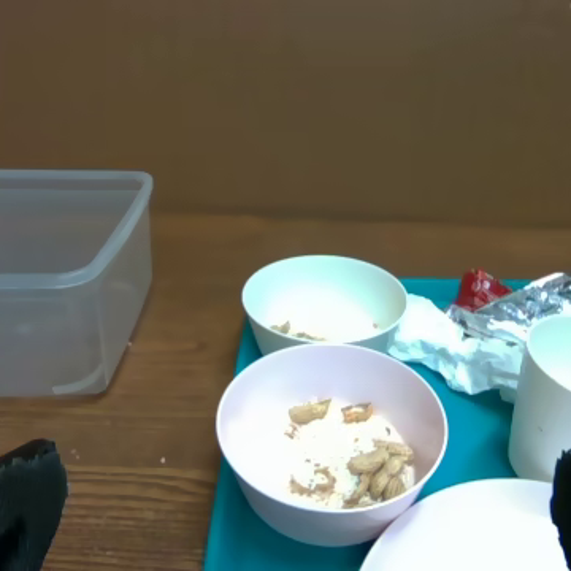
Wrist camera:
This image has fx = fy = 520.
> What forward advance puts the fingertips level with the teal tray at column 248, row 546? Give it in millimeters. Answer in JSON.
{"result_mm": 100}
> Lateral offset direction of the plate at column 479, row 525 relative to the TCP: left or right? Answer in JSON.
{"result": "right"}
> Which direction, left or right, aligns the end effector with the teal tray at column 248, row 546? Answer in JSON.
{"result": "left"}
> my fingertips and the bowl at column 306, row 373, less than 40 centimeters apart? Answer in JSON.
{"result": true}
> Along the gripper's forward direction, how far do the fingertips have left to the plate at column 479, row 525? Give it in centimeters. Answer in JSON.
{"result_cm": 10.6}
